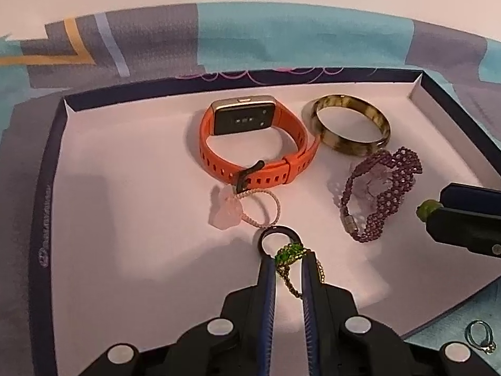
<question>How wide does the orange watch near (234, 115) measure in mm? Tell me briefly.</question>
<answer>Measured across, the orange watch near (234, 115) comes to 67 mm.</answer>
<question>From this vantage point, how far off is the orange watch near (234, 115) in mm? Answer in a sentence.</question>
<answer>The camera depth at the orange watch near (234, 115) is 198 mm.</answer>
